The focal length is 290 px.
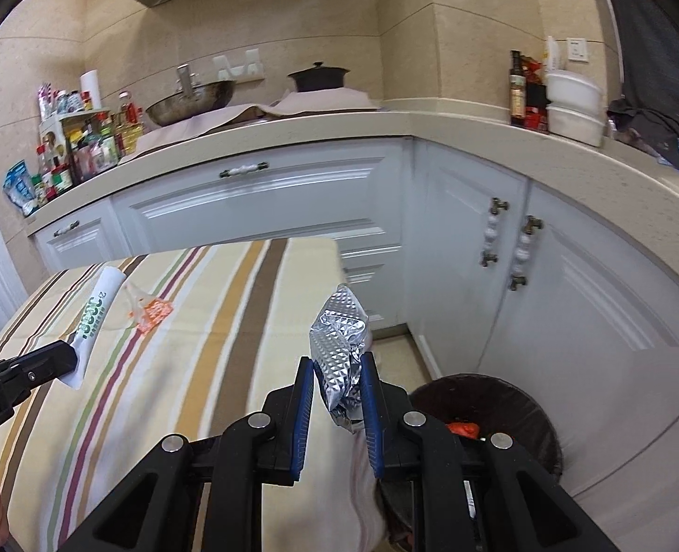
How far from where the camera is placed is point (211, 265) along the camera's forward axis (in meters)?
0.40

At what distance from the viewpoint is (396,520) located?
0.765 feet

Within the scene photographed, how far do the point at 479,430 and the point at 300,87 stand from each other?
1.01m

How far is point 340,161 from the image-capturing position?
0.66m

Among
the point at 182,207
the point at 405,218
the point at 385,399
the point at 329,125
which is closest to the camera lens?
the point at 385,399

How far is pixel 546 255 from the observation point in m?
0.31

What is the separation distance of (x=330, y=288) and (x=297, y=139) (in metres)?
0.43

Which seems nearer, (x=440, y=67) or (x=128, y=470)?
(x=128, y=470)

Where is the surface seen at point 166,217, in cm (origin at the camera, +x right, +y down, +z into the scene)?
(-44.7, -16.0, 64.0)

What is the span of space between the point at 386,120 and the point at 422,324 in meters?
0.58

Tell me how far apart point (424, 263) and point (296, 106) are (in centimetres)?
54.4

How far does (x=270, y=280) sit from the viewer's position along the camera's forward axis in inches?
13.67

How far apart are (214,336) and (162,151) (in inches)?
20.96

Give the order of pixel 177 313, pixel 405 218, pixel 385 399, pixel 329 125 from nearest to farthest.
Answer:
pixel 385 399 → pixel 177 313 → pixel 329 125 → pixel 405 218

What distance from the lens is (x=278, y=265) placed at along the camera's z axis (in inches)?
14.81

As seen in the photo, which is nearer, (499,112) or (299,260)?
(299,260)

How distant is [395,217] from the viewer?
770 mm

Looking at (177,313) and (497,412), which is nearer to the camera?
(177,313)

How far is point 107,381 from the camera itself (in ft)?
0.70

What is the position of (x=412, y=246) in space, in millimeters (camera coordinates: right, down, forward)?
(211, -86, 810)

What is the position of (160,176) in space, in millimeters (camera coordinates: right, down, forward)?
(-437, -254, 578)

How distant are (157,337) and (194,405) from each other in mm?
115

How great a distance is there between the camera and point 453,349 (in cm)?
64.2
